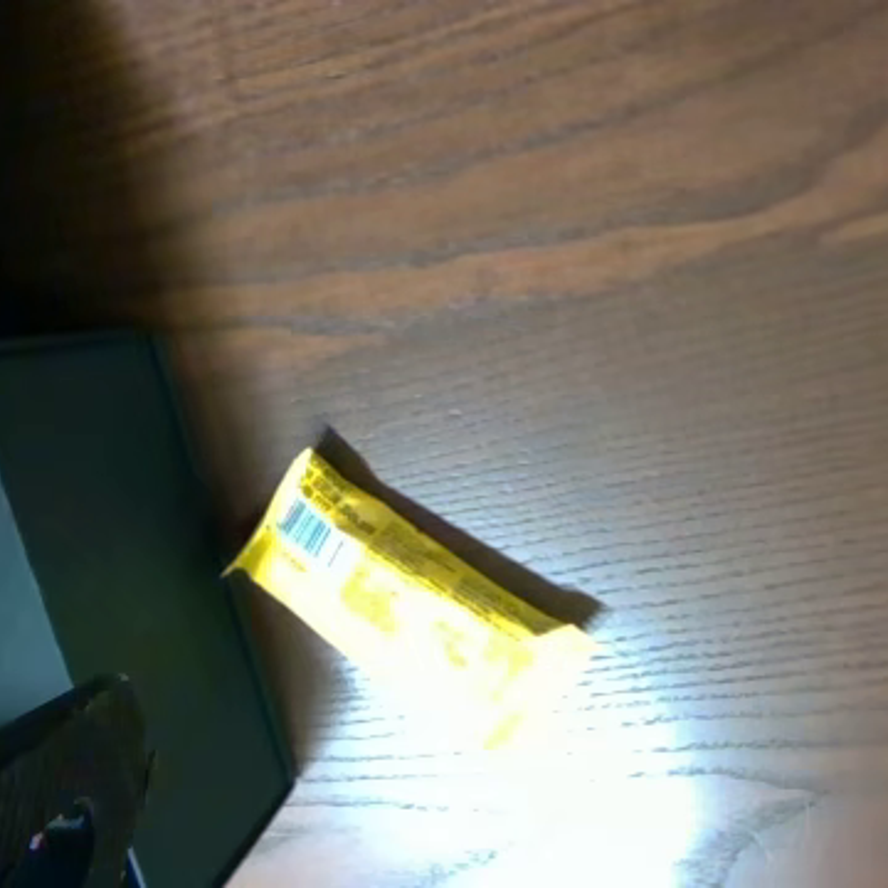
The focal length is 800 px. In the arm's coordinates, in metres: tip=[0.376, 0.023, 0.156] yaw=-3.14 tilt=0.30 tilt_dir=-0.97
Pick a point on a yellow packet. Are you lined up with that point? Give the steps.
Yellow packet: pixel (410, 612)
Spot straight below the gripper: (612, 455)
Error right in the picture ≈ -0.063 m
Error up in the picture ≈ -0.052 m
Picture right, in the arm's axes = (cos(yaw), sin(yaw)) = (cos(-3.14), sin(-3.14)) = (-1.000, -0.002)
Picture up, in the arm's axes = (-sin(yaw), cos(yaw)) = (0.002, -1.000)
Move = error right × picture right + error up × picture up = -0.063 × (-1.000, -0.002) + (-0.052) × (0.002, -1.000) = (0.063, 0.052) m
New position = tip + move = (0.376, 0.023) + (0.063, 0.052) = (0.439, 0.075) m
Length of the move = √(0.063² + 0.052²) = 0.082 m
Lined up (within 0.02 m)? 0.082 ≥ 0.02, so no
